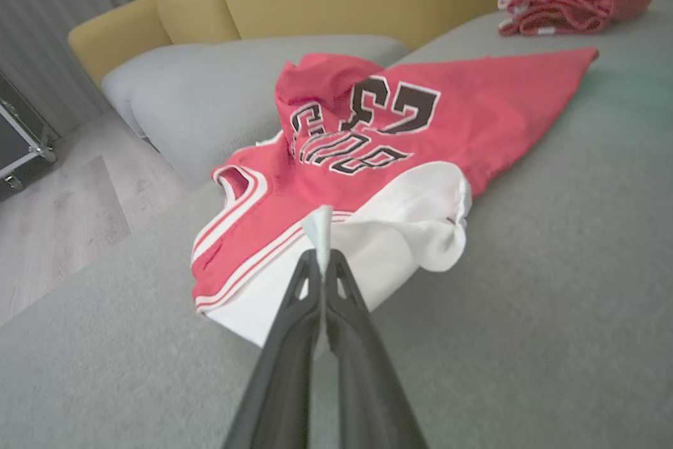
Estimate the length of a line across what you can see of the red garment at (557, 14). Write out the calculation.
Real size ~ 16.9 cm
Opposite edges: (511, 14), (639, 14)
Apparent size = 639 - 511 = 128 px
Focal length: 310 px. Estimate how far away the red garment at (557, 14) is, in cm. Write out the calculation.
Depth = focal length * real size / apparent size = 310 * 16.9 / 128 = 40.9 cm
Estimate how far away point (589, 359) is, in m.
0.153
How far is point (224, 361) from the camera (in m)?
0.192
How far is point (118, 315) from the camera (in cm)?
25.4
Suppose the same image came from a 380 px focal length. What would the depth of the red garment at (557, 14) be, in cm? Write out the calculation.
Depth = focal length * real size / apparent size = 380 * 16.9 / 128 = 50.2 cm
